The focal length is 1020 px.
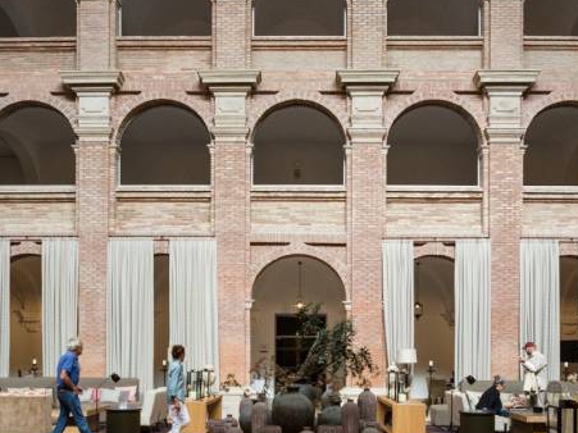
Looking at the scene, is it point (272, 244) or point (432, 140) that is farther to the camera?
point (432, 140)

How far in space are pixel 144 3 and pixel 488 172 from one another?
10189mm

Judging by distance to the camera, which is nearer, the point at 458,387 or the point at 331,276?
the point at 458,387

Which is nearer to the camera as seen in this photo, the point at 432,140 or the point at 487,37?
the point at 487,37

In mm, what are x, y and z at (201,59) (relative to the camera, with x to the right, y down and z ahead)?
(-1841, -3318, 21524)

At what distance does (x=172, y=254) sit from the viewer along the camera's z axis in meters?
21.2

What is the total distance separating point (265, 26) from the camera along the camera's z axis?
2632 cm

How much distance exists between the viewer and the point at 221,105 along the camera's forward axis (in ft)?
69.3

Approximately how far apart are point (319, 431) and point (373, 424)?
1112mm

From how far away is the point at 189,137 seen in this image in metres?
28.2

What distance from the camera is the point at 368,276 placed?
21.0 m

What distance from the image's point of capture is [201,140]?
28.3 metres

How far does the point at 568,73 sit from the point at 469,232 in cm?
394

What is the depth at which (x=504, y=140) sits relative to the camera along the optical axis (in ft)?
69.1

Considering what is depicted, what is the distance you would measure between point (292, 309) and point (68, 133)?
25.1 feet

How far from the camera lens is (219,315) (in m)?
21.0

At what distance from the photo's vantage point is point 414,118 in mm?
26986

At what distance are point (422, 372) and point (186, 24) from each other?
11.0m

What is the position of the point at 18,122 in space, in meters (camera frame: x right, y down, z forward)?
(-6.99, -2.44, 26.40)

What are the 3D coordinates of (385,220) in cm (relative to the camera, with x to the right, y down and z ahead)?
(199, 9, 2113)

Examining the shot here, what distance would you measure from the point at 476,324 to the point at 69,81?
9.79 m
